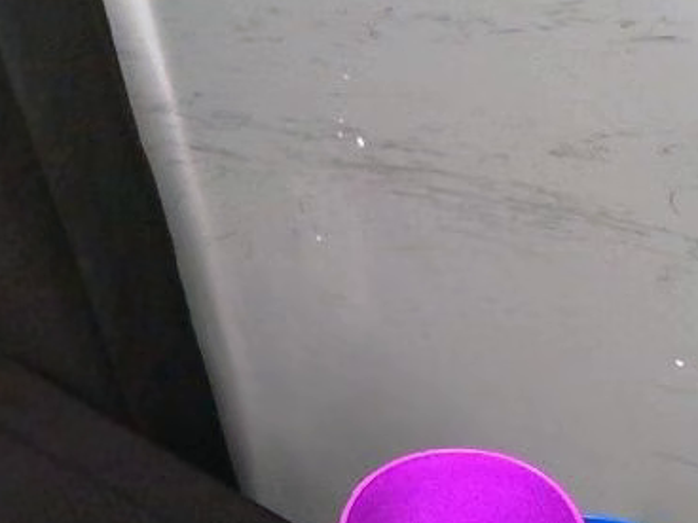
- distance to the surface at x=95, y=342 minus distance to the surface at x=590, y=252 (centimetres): 28
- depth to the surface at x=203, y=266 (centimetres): 101
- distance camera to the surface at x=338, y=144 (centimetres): 74
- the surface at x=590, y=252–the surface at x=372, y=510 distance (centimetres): 46
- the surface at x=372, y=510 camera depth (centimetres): 16
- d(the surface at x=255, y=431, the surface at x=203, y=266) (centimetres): 27
